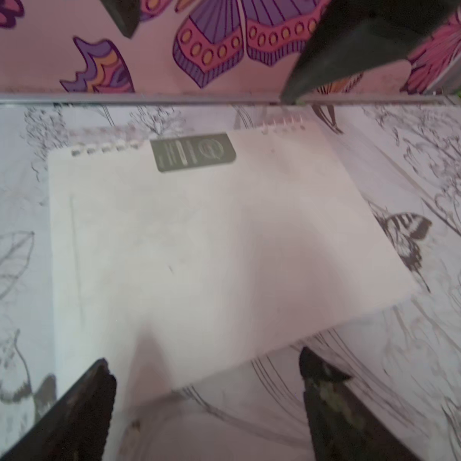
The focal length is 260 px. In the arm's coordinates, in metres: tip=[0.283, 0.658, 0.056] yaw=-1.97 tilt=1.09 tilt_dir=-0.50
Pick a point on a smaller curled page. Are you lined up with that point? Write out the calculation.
Smaller curled page: at (223, 248)
Where the gripper would land if lowered straight down: (195, 384)
Offset right in the picture ~ 0.013 m
Offset up in the picture ~ 0.066 m
Picture right, in the arm's axes = (cos(yaw), sin(yaw)) = (cos(-1.97), sin(-1.97)) = (-0.389, -0.921)
Picture up, in the arm's axes = (-sin(yaw), cos(yaw)) = (0.921, -0.389)
Move = offset right * picture right + offset up * picture up = 0.013 * (-0.389, -0.921) + 0.066 * (0.921, -0.389) = (0.056, -0.038) m
New position = tip + move = (0.283, 0.658) + (0.056, -0.038) = (0.339, 0.620) m
Distance to move = sqrt(0.056**2 + (-0.038)**2) = 0.068 m
Lined up (within 0.02 m)? 0.068 >= 0.02, so no
